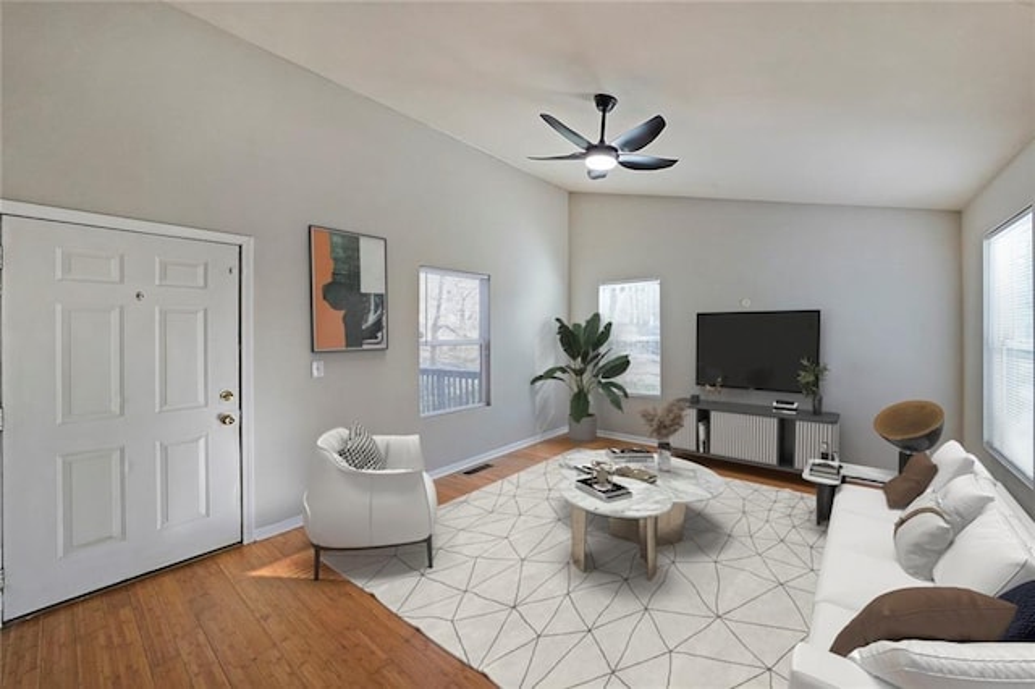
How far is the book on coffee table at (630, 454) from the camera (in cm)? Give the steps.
Opposite edges: (608, 454), (654, 454)
Actual size: about 36.1 cm
Size in the image = 654 - 608 = 46 px
Focal length: about 460 px
Distance = focal length * actual size / size in the image = 460 * 36.1 / 46 = 361.0 cm
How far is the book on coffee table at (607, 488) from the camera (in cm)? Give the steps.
Opposite edges: (578, 478), (625, 497)
Actual size: about 31.2 cm
Size in the image = sqrt((625 - 578)^2 + (497 - 478)^2) = 51 px
Distance = focal length * actual size / size in the image = 460 * 31.2 / 51 = 281.4 cm
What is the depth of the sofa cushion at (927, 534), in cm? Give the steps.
Opposite edges: (923, 497), (923, 581)
Actual size: about 35.8 cm
Size in the image = 581 - 497 = 84 px
Distance = focal length * actual size / size in the image = 460 * 35.8 / 84 = 196.0 cm
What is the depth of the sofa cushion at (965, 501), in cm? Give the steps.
Opposite edges: (943, 518), (987, 480)
Actual size: about 24.7 cm
Size in the image = sqrt((987 - 943)^2 + (518 - 480)^2) = 58 px
Distance = focal length * actual size / size in the image = 460 * 24.7 / 58 = 195.9 cm
